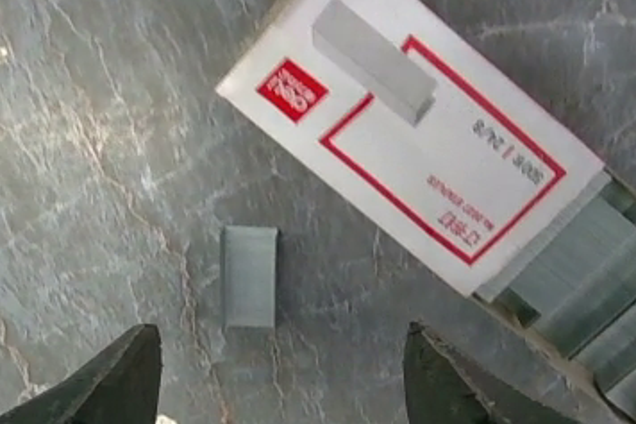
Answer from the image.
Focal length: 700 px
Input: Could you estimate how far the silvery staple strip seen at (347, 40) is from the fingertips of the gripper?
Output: about 2.5 inches
